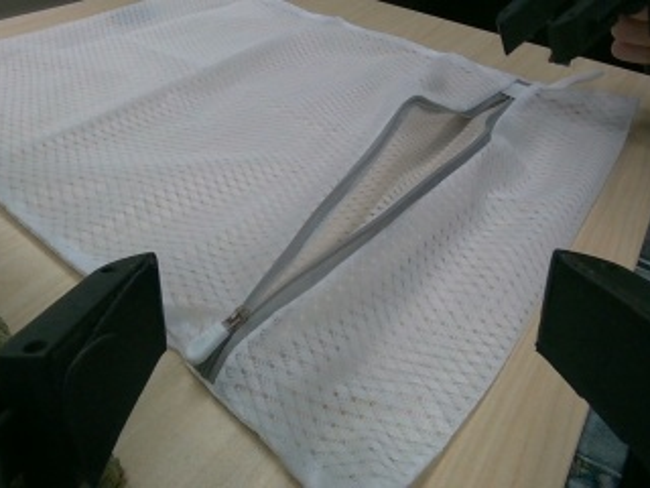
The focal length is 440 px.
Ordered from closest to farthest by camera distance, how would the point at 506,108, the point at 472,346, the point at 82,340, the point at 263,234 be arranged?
1. the point at 82,340
2. the point at 472,346
3. the point at 263,234
4. the point at 506,108

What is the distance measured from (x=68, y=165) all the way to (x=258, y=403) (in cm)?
20.5

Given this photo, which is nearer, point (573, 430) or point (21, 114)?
point (573, 430)

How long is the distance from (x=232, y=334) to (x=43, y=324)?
0.14 metres

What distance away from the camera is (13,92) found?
0.34 m

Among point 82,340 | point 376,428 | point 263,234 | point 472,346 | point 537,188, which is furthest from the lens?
point 537,188

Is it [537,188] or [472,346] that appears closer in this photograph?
[472,346]

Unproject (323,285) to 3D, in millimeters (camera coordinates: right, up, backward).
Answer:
(-1, -21, -224)

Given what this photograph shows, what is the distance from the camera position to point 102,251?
22.8 cm

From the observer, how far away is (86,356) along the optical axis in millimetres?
66

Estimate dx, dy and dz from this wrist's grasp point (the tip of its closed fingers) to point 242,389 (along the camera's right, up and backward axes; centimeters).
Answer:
(-4.0, -5.4, -7.2)

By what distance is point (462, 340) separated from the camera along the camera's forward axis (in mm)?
210

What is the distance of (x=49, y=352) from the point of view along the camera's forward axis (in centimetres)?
5.9

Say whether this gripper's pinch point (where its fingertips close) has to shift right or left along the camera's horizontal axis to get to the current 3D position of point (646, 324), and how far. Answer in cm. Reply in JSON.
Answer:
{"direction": "right", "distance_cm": 4.6}

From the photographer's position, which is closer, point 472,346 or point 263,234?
point 472,346

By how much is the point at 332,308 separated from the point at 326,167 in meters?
0.12

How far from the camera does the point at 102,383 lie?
0.231 ft

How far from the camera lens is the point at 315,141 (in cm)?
32.0

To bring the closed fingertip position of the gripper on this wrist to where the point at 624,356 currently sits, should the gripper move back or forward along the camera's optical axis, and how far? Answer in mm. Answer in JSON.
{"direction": "back", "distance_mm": 38}

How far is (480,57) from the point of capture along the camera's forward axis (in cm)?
45.8

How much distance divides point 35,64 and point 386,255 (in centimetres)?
35.4

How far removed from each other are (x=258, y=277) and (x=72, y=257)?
3.86 inches

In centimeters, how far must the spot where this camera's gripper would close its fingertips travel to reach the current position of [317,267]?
12.1

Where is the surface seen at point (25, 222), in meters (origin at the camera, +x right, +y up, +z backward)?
(-0.167, 0.012, -0.239)

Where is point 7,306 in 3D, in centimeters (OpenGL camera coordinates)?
(-15.2, -3.0, -20.4)

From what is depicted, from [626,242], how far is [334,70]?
270mm

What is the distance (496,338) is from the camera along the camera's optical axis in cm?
21.3
